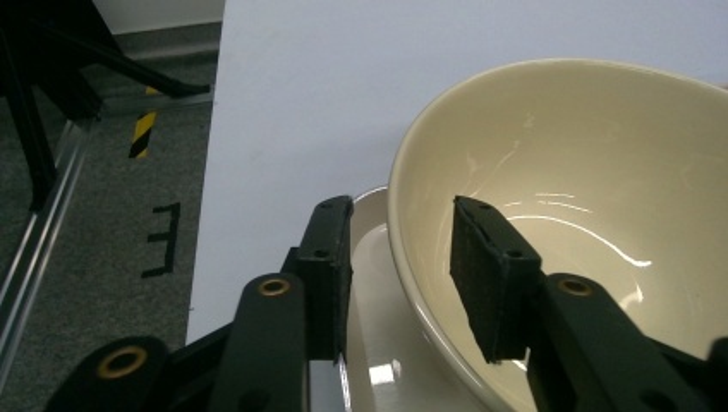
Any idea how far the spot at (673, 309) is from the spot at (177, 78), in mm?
approximately 1380 millimeters

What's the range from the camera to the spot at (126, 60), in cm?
approximately 104.6 centimeters

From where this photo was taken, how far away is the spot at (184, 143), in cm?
approximately 106.4 centimeters

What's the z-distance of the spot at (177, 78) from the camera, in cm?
approximately 121.3 centimeters

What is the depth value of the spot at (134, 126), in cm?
approximately 110.9 centimeters

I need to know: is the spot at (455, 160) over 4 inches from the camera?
yes

